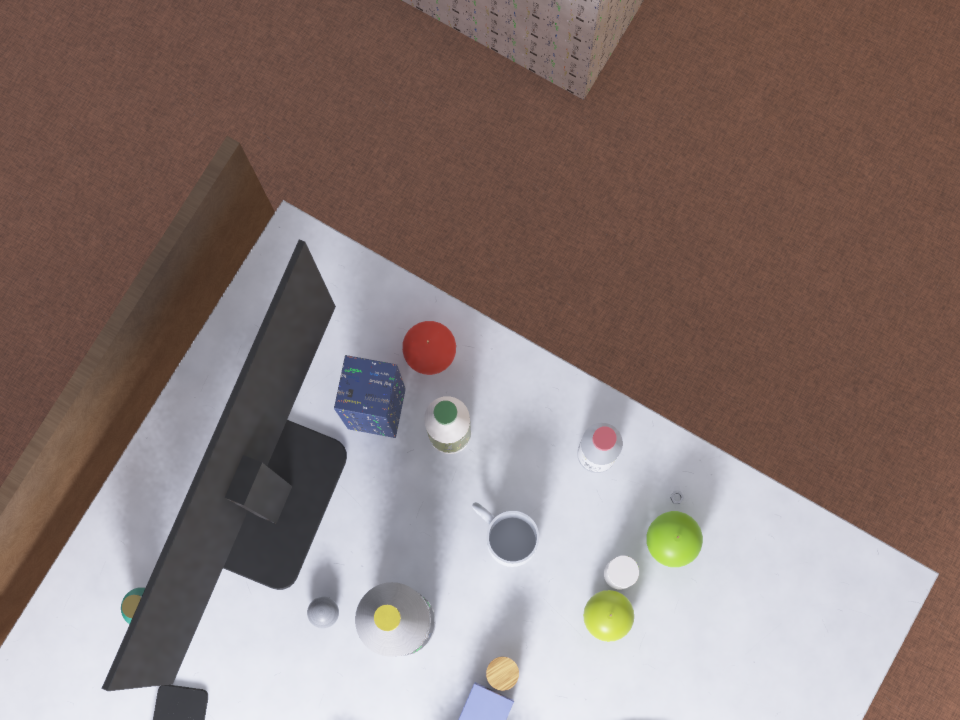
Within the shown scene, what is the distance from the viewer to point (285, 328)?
176.7cm

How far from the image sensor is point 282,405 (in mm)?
1924

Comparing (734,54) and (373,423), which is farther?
(734,54)

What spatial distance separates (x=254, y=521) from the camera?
2.06m

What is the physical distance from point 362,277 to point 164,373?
353 mm

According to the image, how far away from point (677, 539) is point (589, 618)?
0.16 meters

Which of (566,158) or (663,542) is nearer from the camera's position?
(663,542)

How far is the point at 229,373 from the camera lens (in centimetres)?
210.4

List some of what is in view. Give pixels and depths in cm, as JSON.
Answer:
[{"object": "cylinder", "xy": [502, 673], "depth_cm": 195.9}, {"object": "ball", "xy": [323, 612], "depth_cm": 199.8}]

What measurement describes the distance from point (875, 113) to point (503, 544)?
1.34m

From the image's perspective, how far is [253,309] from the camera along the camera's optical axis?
2121 millimetres

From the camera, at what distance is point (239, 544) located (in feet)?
6.72

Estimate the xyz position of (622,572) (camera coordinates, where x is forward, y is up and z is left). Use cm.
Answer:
(197.6, -27.9, -18.7)

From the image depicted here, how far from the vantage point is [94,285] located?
112.52 inches

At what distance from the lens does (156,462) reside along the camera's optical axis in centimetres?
208.1

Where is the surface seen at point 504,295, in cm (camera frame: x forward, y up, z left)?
(284.6, 12.2, -4.6)

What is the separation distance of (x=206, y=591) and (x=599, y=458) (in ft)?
1.74

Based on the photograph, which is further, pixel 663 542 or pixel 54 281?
pixel 54 281
